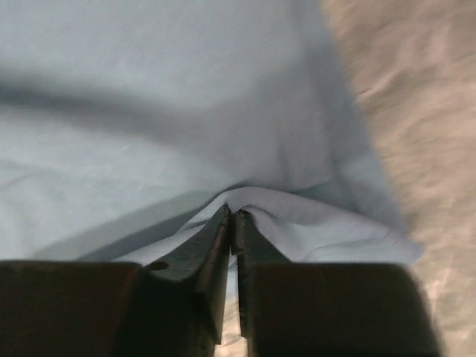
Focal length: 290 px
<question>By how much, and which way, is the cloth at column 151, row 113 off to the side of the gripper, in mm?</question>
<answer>About 43 mm to the left, I think.</answer>
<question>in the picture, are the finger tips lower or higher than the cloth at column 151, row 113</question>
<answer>In the picture, the finger tips appear lower than the cloth at column 151, row 113.</answer>
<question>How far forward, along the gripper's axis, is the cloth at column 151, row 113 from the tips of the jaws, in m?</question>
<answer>0.041 m forward.</answer>
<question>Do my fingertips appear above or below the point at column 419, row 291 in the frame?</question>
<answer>In the frame, the fingertips are above the point at column 419, row 291.</answer>
